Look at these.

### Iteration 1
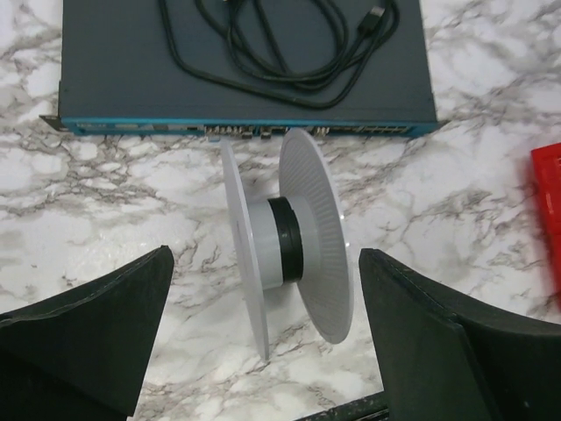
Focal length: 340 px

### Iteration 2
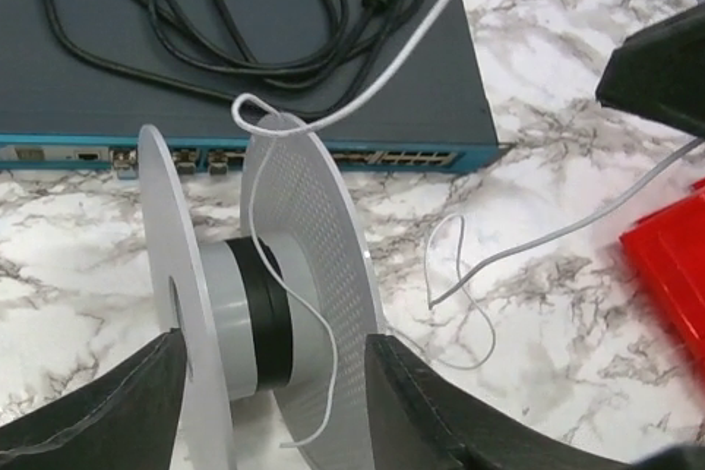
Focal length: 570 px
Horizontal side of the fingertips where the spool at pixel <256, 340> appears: left
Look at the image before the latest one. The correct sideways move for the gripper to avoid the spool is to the left.
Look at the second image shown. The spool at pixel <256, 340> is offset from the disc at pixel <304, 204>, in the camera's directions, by 2 centimetres to the left, 6 centimetres down and 0 centimetres forward.
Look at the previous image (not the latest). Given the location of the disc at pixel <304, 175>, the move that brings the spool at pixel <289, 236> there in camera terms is 1 centimetre to the right, 5 centimetres up and 1 centimetre forward.
